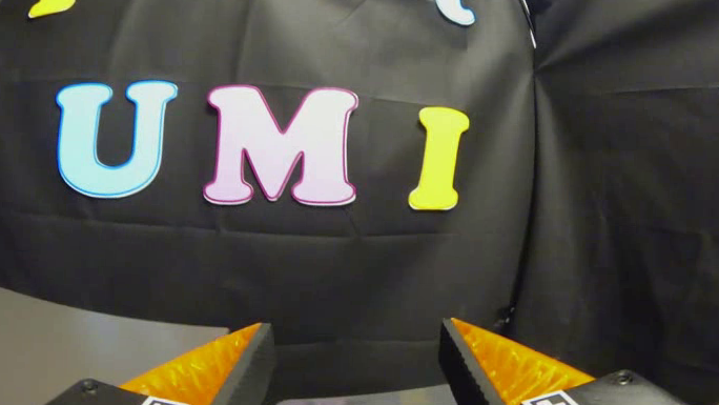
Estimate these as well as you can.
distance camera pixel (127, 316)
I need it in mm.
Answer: Close to 670 millimetres.
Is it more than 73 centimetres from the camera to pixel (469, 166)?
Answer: Yes.
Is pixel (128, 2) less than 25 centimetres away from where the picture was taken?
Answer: No.
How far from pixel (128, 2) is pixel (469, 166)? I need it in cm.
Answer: It's about 108 centimetres.
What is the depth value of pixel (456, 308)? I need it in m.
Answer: The camera is 0.93 metres from pixel (456, 308).
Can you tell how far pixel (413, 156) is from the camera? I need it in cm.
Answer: Roughly 86 centimetres.
